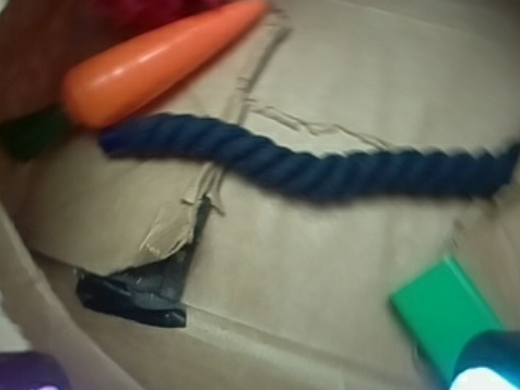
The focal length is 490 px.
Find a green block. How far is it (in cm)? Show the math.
Position in the image: (440, 306)
Endpoints: (416, 341), (480, 295)
Size in the image = sqrt((480 - 416)**2 + (341 - 295)**2) = 79 px
Actual size ~ 3.0 cm
Depth = focal length * actual size / size in the image = 490 * 3.0 / 79 = 18.6 cm
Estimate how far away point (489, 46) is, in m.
0.21
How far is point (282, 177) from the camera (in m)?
0.20
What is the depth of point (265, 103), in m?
0.22
